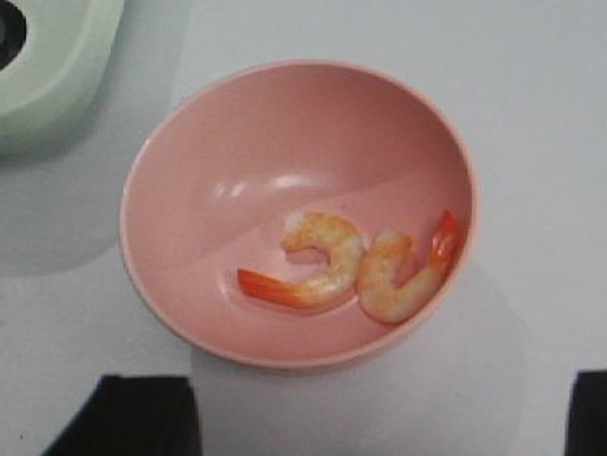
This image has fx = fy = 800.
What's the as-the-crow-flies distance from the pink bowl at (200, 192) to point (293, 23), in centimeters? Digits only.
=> 13.2
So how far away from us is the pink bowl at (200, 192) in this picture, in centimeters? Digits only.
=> 34.1
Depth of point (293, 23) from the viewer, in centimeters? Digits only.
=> 42.6
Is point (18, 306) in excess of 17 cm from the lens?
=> Yes.
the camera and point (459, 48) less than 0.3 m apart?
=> No.
